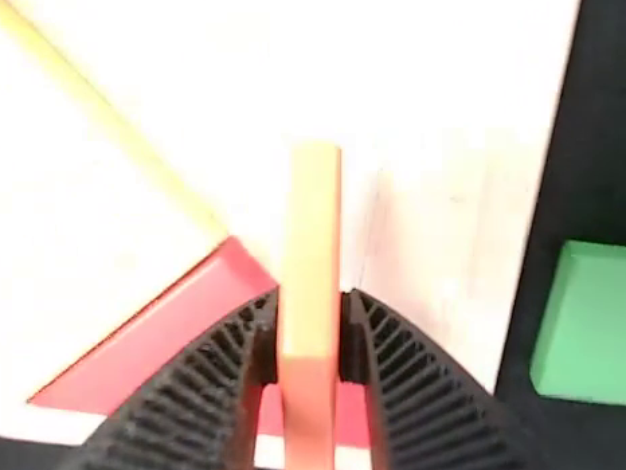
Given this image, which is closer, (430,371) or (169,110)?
(430,371)

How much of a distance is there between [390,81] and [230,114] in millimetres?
34

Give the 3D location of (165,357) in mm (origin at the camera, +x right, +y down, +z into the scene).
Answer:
(-36, 30, 153)

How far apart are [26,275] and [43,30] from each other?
0.058 m

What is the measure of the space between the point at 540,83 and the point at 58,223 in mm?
108

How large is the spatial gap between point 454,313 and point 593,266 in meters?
0.032

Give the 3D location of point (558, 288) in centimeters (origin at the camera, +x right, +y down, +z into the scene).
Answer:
(5.4, 1.2, 13.1)

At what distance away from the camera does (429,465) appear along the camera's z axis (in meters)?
0.084

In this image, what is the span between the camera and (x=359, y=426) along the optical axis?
0.157 m

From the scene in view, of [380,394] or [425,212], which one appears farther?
[425,212]

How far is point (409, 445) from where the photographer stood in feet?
0.289

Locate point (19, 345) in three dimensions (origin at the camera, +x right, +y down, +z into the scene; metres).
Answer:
(-0.073, 0.028, 0.158)

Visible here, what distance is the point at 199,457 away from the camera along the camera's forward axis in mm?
85

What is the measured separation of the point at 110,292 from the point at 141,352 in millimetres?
17

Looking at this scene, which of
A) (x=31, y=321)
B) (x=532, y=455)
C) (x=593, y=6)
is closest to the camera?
(x=532, y=455)

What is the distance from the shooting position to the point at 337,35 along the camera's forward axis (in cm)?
11.8

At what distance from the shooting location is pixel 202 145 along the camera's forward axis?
0.132 m

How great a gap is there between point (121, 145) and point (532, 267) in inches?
3.71

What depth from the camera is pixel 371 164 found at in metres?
0.129

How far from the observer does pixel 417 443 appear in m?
0.088

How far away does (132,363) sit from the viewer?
0.509ft

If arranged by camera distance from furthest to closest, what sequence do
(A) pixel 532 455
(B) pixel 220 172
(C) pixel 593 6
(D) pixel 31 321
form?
(D) pixel 31 321, (B) pixel 220 172, (C) pixel 593 6, (A) pixel 532 455

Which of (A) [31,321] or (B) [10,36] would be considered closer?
(B) [10,36]
